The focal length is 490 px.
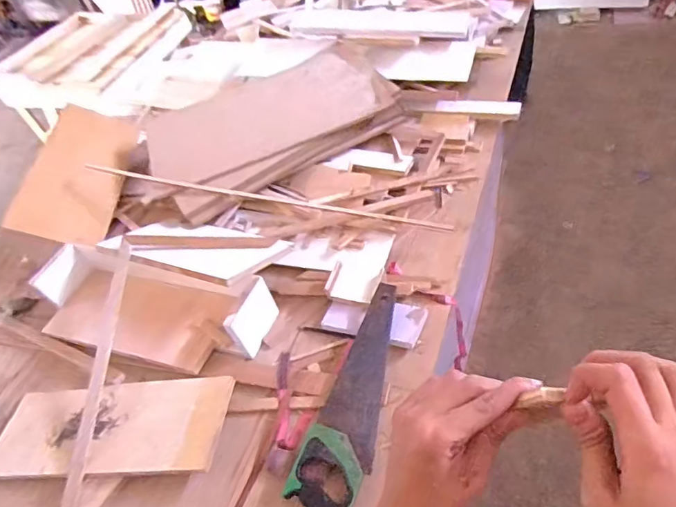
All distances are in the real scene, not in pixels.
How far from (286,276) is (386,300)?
251 millimetres

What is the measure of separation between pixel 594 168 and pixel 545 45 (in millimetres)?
895

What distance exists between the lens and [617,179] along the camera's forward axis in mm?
1924

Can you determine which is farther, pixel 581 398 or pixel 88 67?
pixel 88 67

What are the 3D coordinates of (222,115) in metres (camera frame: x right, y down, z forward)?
(-0.293, -0.360, 1.391)

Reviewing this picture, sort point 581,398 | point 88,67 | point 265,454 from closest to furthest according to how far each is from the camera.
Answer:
point 581,398 < point 265,454 < point 88,67

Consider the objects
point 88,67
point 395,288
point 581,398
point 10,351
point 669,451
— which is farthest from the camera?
point 88,67

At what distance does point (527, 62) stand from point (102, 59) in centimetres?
183.8

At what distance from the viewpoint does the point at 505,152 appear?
2.087 meters

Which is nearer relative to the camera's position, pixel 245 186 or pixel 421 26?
pixel 245 186

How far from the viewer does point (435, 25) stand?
148.6 centimetres

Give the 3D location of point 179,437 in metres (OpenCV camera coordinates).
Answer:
(-0.266, 0.320, 0.868)

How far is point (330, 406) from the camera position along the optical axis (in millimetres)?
859

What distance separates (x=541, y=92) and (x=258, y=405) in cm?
203.7

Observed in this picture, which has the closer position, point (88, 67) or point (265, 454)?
point (265, 454)

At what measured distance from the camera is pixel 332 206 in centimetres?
112.3

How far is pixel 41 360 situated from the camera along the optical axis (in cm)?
103.1

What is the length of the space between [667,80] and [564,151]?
694mm

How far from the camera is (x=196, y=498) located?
80.0 cm

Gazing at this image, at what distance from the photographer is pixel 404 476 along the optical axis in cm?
32.2

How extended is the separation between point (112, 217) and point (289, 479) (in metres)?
0.799

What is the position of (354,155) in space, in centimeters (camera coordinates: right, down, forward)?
(4.7, -23.2, 121.0)

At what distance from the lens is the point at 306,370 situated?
924 millimetres
